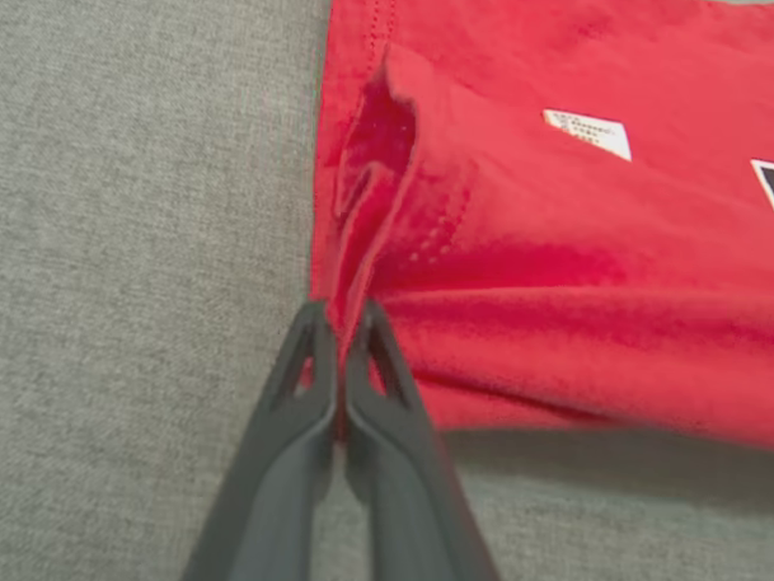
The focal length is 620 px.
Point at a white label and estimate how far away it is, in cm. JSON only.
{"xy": [594, 130], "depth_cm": 18.7}
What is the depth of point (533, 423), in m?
0.129
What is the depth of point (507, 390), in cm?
12.6
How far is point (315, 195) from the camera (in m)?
0.149
